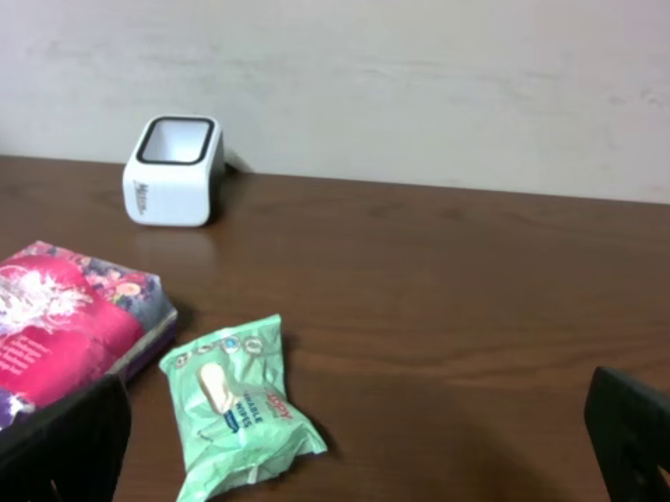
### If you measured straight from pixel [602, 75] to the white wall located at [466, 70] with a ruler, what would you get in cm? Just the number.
15.6

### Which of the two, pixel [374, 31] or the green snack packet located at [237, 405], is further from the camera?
pixel [374, 31]

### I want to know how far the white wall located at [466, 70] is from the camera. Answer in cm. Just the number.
52.2

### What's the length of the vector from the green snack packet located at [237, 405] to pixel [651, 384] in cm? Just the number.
28.7

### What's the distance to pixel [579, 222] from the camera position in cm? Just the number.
52.6

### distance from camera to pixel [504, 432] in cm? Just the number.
27.8

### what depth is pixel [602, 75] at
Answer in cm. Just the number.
50.8

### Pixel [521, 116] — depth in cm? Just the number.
54.1

